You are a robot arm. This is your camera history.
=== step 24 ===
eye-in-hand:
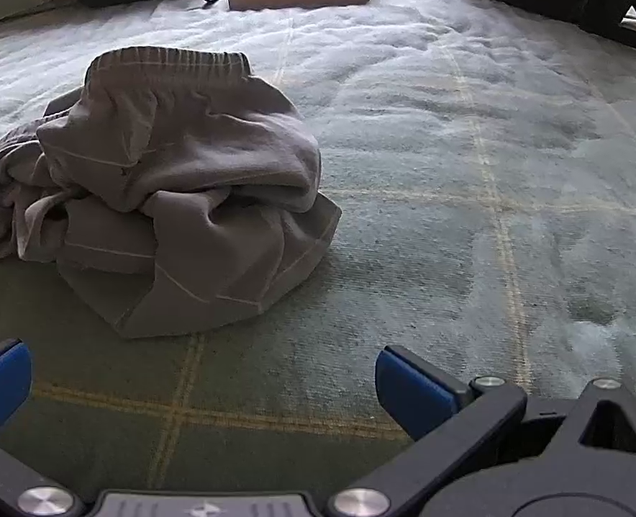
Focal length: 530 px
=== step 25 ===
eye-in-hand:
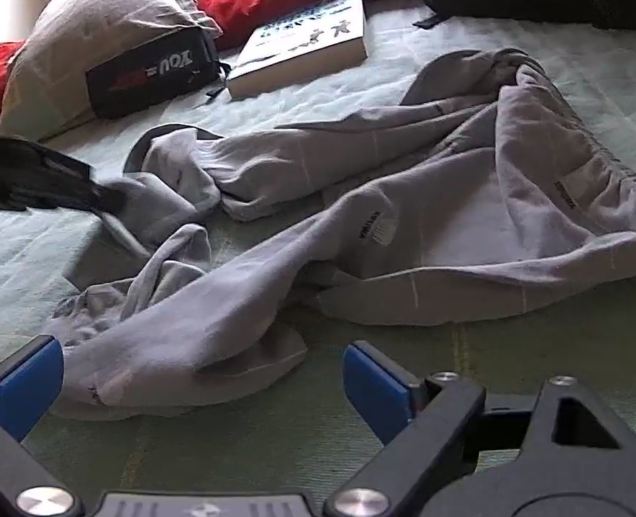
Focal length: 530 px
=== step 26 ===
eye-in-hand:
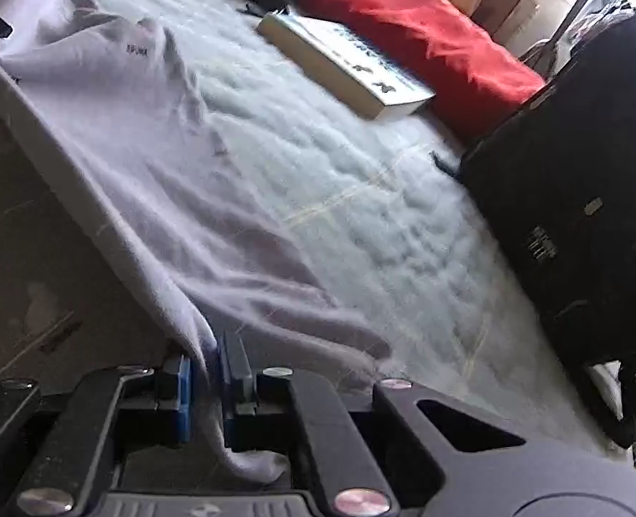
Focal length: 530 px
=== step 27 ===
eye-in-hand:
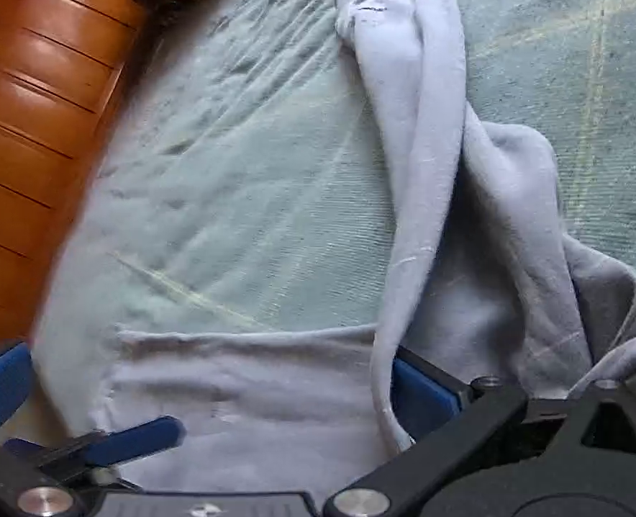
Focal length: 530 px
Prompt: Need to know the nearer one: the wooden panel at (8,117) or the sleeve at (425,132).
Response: the sleeve

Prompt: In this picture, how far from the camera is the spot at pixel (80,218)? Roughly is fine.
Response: ~1042 millimeters

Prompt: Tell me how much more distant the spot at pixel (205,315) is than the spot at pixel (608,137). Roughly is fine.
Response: ~201 millimeters

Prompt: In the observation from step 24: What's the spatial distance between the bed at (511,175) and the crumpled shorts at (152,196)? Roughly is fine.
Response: ~237 millimeters

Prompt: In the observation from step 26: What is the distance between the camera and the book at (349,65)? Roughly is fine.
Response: ~604 millimeters

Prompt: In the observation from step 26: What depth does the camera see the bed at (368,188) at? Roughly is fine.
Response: ~433 millimeters

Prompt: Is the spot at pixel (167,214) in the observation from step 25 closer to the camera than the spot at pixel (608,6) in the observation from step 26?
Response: yes

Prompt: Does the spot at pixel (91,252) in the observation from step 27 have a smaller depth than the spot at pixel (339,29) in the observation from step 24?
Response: no

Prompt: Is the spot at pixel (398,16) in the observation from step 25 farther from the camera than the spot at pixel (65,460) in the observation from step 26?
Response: yes

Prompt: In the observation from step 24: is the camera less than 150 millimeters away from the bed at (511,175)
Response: no

